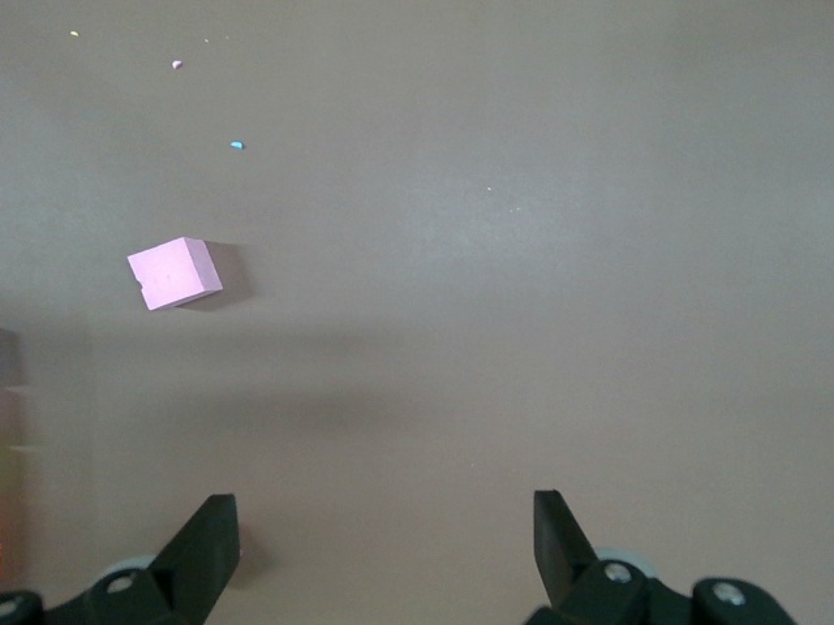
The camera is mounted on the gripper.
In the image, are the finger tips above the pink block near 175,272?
No
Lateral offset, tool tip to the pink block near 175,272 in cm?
23.8cm left
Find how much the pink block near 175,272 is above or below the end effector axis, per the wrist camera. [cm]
6.1cm up
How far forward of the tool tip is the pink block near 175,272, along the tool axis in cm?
Roughly 36.4cm
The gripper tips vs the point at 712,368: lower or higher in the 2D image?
Lower
